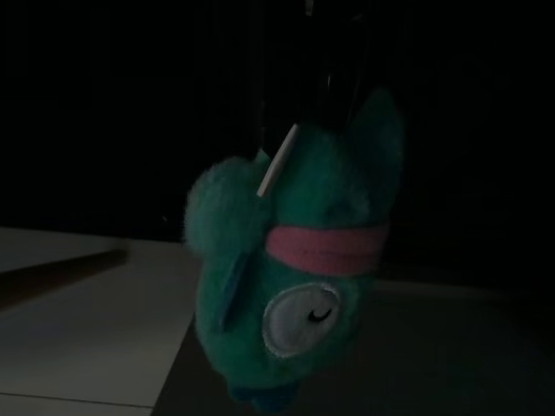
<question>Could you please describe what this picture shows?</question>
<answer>A fuzzy teal plush toy with a pink band and a pale oval patch is seen in a very dimly lit scene, with a pale surface at the lower left.</answer>
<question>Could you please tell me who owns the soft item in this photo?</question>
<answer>I can't tell from the photo.</answer>
<question>Depth of the teal plush toy at 293,283 from the viewer, in inches? Return JSON.</question>
<answer>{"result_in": 3.9}</answer>
<question>Need depth of pixel 266,351 from the camera. (Unit: inches) Return JSON.</question>
<answer>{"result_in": 4.3}</answer>
<question>How far away does pixel 385,206 sit from the point where this was shot, in inches? Return JSON.</question>
<answer>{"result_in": 3.8}</answer>
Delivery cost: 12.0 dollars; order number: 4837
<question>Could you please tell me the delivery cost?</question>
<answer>12.0 dollars</answer>
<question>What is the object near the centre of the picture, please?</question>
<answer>A teal plush toy.</answer>
